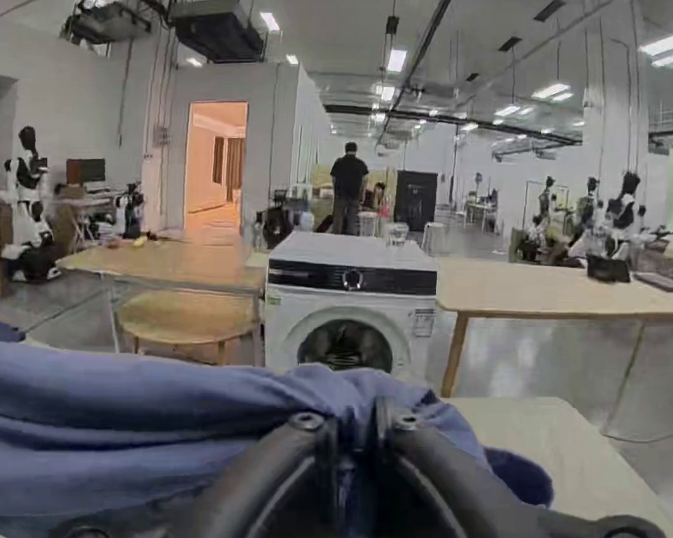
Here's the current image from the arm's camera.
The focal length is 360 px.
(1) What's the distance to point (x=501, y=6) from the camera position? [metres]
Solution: Somewhere near 5.637 m.
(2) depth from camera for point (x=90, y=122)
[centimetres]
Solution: Looks like 458.0 cm.
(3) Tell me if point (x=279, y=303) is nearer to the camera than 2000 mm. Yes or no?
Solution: yes
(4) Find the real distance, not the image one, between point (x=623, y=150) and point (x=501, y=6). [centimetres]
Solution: Roughly 394.9 cm.
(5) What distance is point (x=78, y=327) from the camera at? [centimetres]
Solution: I'd say 219.7 cm.
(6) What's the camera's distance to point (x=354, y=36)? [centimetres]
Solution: Roughly 757.9 cm.
